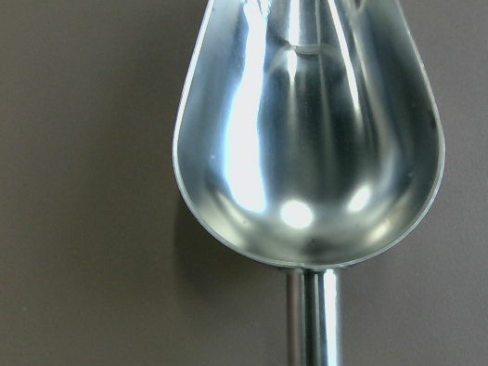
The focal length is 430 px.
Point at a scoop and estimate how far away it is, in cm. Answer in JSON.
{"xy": [310, 148], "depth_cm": 17.0}
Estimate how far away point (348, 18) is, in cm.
17.6
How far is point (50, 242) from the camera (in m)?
0.189
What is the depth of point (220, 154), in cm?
15.7
